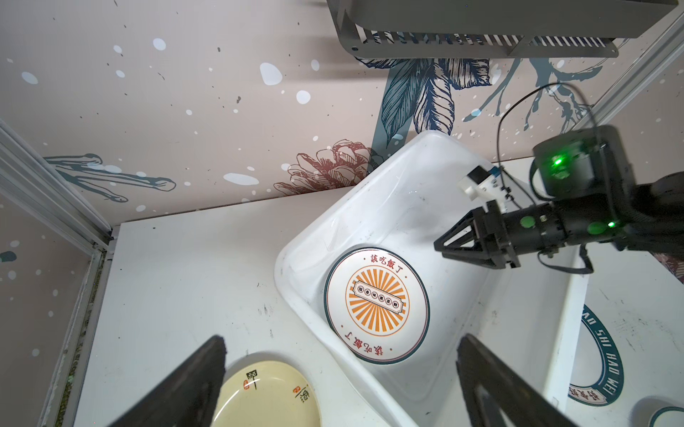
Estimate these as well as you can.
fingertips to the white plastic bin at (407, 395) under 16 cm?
no
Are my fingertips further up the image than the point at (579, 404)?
Yes.
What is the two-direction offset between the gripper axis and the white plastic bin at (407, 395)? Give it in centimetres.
The in-plane displacement from the gripper axis to the white plastic bin at (407, 395) amounts to 9.9 cm right and 29.2 cm down.
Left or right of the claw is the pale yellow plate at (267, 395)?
Hmm, left.
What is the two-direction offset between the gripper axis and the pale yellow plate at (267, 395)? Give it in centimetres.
Move the gripper 9.7 cm left and 27.0 cm down.
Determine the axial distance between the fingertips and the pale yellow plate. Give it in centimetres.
Roughly 12.5 cm.
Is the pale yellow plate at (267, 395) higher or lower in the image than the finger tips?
In the image, the pale yellow plate at (267, 395) appears lower than the finger tips.
